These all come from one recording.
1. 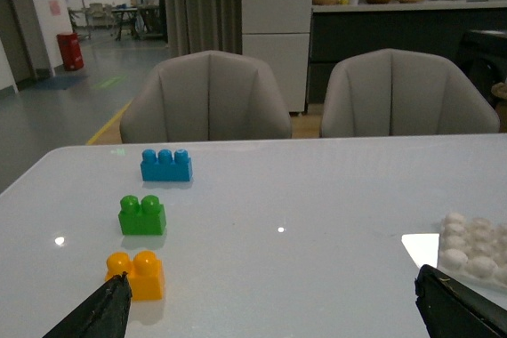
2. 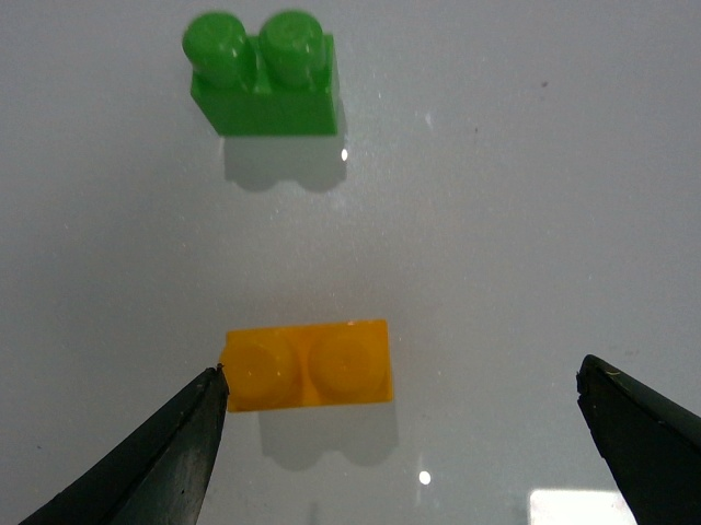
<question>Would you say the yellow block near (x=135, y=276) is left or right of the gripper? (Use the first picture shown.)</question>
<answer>Left</answer>
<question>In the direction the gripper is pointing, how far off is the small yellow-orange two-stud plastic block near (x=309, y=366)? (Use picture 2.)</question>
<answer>4.0 centimeters</answer>
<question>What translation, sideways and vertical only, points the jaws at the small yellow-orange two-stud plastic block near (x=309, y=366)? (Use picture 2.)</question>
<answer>Left by 2.3 centimeters / down by 3.9 centimeters</answer>
